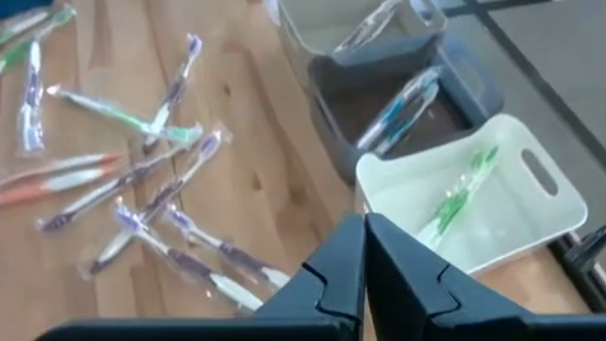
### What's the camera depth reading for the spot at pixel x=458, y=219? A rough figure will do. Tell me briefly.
Depth: 445 millimeters.

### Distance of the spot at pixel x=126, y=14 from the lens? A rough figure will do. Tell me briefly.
Its depth is about 609 millimeters.

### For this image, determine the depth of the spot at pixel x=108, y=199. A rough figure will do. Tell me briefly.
The spot at pixel x=108, y=199 sits about 449 millimeters away.

